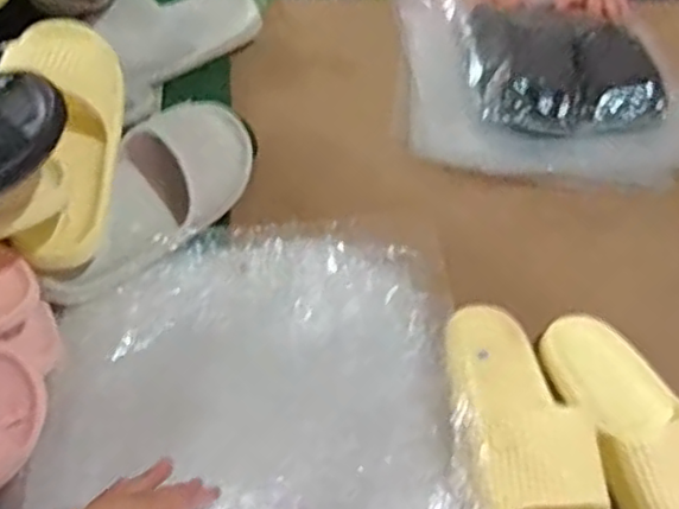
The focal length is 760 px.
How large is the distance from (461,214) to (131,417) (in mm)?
417

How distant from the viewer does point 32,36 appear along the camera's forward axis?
710mm

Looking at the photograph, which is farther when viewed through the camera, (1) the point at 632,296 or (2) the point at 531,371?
(1) the point at 632,296

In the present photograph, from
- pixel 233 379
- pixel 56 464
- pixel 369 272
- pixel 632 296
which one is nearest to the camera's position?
pixel 56 464

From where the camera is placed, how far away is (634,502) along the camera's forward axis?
0.588 meters

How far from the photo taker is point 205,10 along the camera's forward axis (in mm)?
933

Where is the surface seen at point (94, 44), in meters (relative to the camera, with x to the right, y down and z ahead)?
(-0.230, -0.196, 0.717)

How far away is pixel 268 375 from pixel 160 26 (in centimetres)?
47.2

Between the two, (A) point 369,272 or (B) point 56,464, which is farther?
(A) point 369,272

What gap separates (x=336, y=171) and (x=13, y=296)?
0.388 metres

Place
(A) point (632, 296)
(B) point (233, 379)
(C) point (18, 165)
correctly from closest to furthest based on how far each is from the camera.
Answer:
(C) point (18, 165) < (B) point (233, 379) < (A) point (632, 296)

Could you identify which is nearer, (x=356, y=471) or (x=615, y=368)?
(x=356, y=471)

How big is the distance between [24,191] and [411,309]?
0.332m

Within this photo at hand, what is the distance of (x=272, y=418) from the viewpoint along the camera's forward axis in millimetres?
607

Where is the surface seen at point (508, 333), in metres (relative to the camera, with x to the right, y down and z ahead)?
(0.146, 0.070, 0.660)

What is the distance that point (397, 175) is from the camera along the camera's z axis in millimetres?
844

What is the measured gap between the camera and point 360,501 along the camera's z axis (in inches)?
22.24

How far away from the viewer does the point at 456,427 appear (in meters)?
0.596

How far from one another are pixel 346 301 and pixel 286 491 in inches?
7.13

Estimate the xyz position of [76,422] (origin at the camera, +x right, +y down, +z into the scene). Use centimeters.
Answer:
(-20.2, 13.0, 57.5)

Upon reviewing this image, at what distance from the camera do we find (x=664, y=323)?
0.773m

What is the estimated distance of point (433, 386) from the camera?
0.625m

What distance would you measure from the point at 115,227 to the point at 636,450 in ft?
1.547
